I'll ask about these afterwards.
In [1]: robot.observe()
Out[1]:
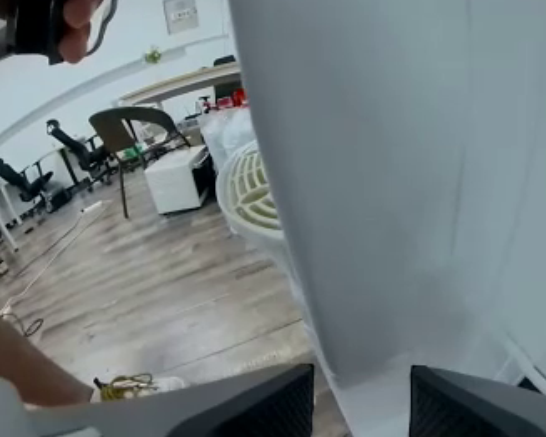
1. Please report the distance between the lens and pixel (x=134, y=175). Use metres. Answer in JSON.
{"result_m": 3.131}
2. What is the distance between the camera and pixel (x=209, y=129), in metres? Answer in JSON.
{"result_m": 1.160}
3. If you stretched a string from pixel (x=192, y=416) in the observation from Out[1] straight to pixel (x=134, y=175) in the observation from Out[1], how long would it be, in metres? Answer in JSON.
{"result_m": 3.545}
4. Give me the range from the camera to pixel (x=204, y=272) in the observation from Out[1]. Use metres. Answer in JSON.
{"result_m": 0.896}
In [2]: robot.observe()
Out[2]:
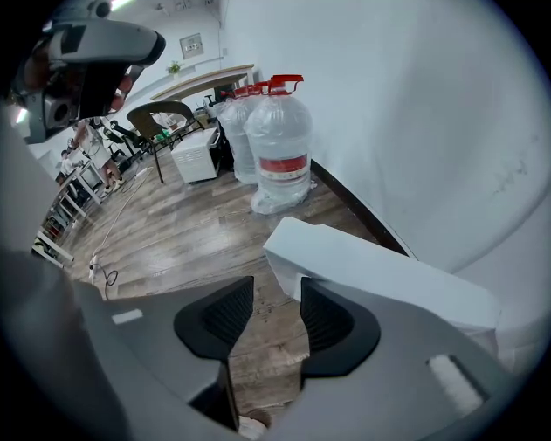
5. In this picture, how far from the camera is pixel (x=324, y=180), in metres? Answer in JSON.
{"result_m": 0.705}
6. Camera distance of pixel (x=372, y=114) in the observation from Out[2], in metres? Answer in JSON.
{"result_m": 0.293}
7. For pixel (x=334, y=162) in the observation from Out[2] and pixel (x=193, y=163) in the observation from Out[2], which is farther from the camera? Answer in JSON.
{"result": "pixel (x=193, y=163) in the observation from Out[2]"}
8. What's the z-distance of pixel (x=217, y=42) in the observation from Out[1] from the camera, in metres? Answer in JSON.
{"result_m": 3.216}
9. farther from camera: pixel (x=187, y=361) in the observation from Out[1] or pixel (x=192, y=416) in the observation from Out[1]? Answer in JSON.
{"result": "pixel (x=187, y=361) in the observation from Out[1]"}
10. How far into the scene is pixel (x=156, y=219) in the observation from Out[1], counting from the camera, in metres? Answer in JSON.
{"result_m": 1.520}
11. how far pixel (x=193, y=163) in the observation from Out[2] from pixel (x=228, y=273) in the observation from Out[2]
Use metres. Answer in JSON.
{"result_m": 0.725}
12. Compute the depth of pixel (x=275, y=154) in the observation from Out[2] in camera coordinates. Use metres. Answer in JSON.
{"result_m": 0.444}
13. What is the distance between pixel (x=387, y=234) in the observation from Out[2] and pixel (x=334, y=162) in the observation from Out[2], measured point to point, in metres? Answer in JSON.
{"result_m": 0.399}
